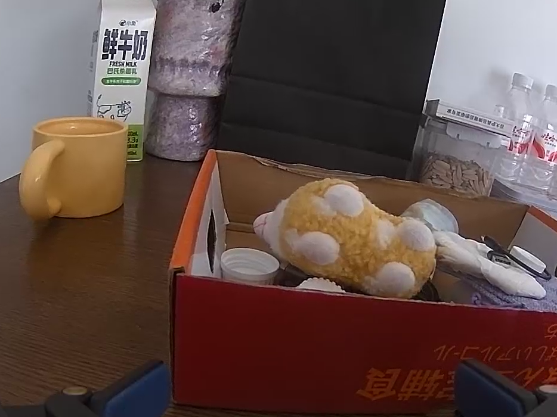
(1) Farther one, the black paper bag or the red cardboard box?
Solution: The black paper bag.
(2) How wide must the gripper open to fit around the yellow spotted plush toy (centimetres)?
Solution: 5.3 centimetres.
(3) Determine the length of the yellow spotted plush toy. (Unit: centimetres)
Solution: 10.1 centimetres.
(4) The yellow spotted plush toy or the milk carton, which one's closer?
Solution: The yellow spotted plush toy.
